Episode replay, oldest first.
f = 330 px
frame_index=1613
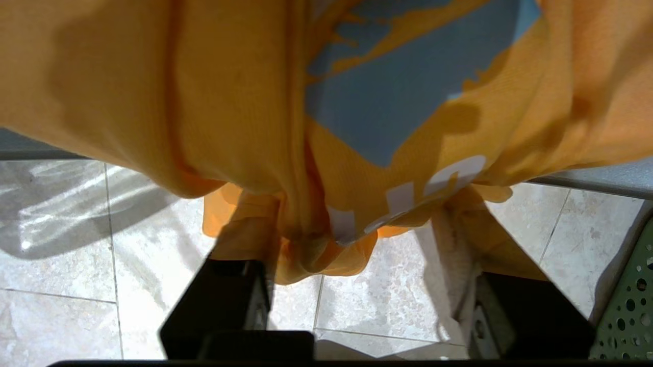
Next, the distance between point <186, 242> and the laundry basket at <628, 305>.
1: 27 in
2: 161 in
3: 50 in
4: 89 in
1
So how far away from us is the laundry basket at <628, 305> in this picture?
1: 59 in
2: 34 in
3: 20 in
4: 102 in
3
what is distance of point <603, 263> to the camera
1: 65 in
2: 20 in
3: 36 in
2
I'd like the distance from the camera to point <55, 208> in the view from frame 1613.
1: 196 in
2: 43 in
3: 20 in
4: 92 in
3
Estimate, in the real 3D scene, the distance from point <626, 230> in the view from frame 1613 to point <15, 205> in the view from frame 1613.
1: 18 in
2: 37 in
2
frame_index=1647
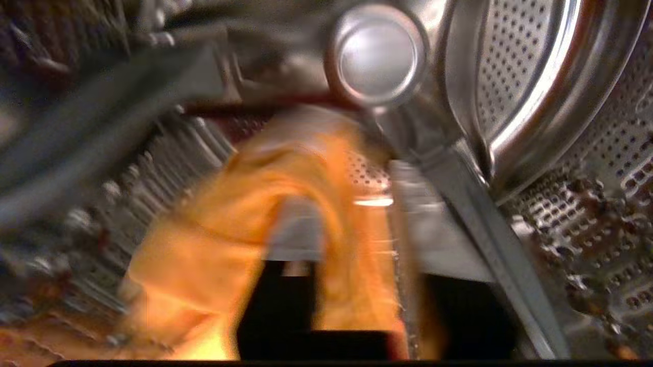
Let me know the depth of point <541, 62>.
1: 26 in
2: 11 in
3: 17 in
3
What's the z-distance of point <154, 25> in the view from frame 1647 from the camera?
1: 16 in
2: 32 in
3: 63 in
1
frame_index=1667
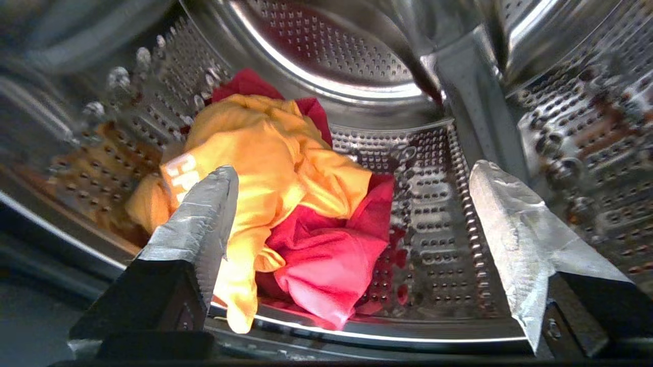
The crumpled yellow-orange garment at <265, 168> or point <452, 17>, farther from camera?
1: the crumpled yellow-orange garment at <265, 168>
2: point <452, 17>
2
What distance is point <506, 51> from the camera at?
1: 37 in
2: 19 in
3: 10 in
2
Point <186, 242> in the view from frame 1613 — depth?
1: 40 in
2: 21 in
2
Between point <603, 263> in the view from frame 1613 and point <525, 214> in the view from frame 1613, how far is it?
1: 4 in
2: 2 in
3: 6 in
3
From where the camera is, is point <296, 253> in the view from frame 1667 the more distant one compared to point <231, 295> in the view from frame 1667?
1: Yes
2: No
1
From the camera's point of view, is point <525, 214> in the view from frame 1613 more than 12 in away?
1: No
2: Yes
2
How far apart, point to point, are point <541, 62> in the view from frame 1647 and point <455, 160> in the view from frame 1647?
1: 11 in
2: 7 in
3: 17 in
2
